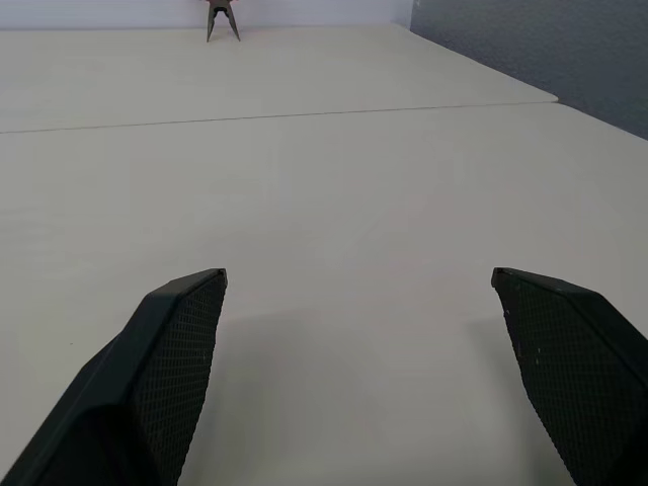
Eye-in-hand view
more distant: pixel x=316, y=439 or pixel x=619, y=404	pixel x=316, y=439
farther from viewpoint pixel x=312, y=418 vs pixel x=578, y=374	pixel x=312, y=418
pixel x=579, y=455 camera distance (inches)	2.7
